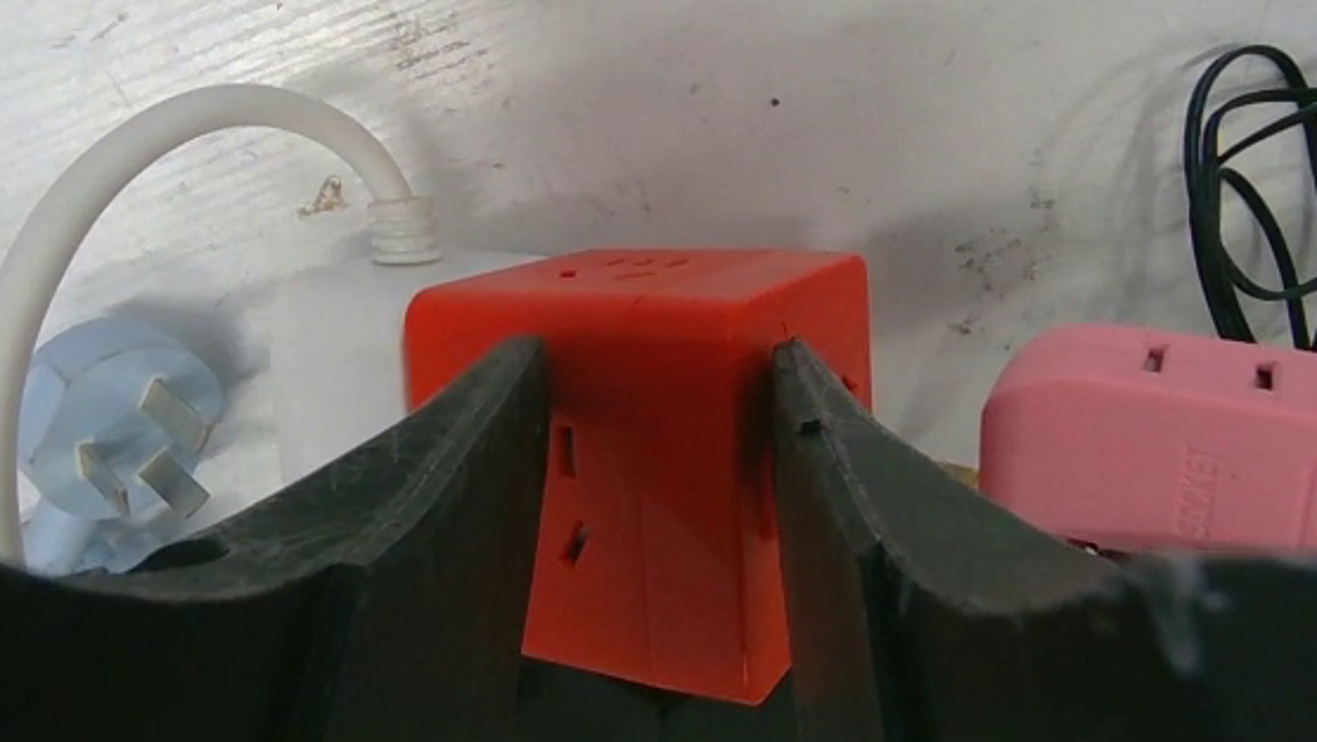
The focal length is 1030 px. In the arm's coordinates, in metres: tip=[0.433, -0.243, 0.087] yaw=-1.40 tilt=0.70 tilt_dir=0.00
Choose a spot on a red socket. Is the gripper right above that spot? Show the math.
Red socket: pixel (640, 295)
Where the gripper would land: (655, 356)
Offset right in the image ≈ -0.002 m
Offset up in the image ≈ 0.010 m
Image right, in the arm's axes = (cos(yaw), sin(yaw)) = (cos(-1.40), sin(-1.40)) = (0.170, -0.985)
Image up, in the arm's axes = (-sin(yaw), cos(yaw)) = (0.985, 0.170)
Move = offset right · image right + offset up · image up = -0.002 · (0.170, -0.985) + 0.010 · (0.985, 0.170) = (0.010, 0.004) m
New position = tip + move = (0.433, -0.243) + (0.010, 0.004) = (0.443, -0.239) m
Length of the move = √(0.010² + 0.004²) = 0.011 m
Lined up (within 0.02 m)? 0.011 < 0.02, so yes
